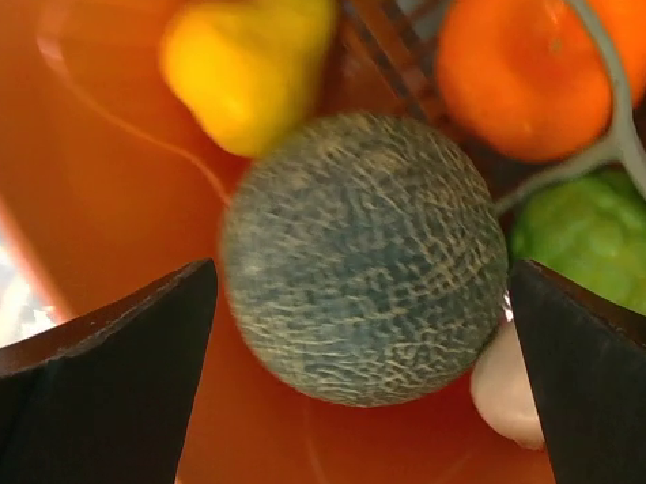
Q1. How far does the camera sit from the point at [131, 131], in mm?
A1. 238 mm.

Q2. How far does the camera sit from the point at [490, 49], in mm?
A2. 178 mm.

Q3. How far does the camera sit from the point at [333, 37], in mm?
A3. 237 mm.

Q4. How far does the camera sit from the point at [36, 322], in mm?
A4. 383 mm.

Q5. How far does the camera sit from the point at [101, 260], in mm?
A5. 216 mm.

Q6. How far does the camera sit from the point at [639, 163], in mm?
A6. 174 mm.

